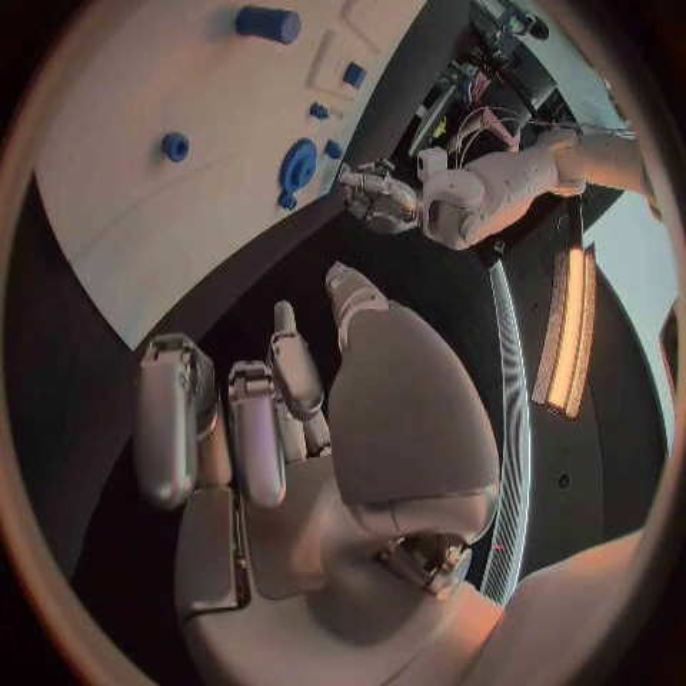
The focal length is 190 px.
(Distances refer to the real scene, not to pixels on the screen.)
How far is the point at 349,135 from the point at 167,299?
0.33 m

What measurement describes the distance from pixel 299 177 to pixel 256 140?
0.08 meters

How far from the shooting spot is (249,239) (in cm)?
23.1

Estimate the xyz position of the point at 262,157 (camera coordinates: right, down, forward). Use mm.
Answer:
(-76, -149, 150)

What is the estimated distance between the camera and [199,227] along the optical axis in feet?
0.45

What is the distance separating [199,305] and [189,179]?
14.8cm

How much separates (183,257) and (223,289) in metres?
0.11

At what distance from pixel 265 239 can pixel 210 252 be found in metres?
0.12

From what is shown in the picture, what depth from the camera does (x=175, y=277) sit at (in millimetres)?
142

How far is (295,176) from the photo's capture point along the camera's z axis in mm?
200

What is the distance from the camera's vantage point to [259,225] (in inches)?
9.00

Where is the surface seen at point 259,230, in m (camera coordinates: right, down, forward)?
(-0.110, -0.126, 0.239)

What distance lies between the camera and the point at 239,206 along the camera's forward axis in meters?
0.17

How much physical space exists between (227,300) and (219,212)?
0.507 ft

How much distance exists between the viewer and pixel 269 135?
5.34 inches

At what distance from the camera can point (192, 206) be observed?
0.378 ft

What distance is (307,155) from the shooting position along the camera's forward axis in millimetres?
190

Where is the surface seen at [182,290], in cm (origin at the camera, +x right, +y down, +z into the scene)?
(-16.7, -4.5, 16.2)
